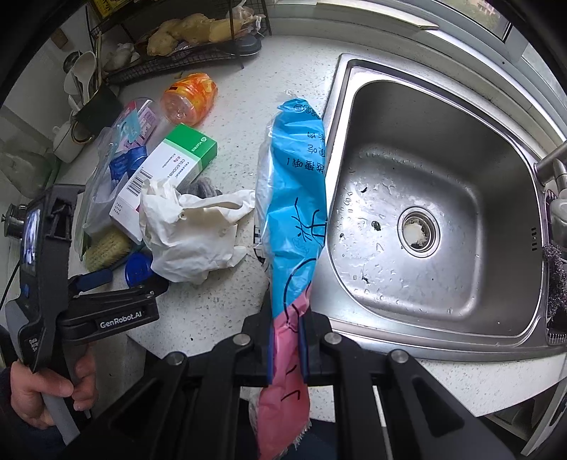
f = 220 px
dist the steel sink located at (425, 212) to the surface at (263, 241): 411 mm
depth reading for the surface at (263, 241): 105 mm
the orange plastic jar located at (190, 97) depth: 186 mm
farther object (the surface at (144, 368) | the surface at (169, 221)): the surface at (144, 368)
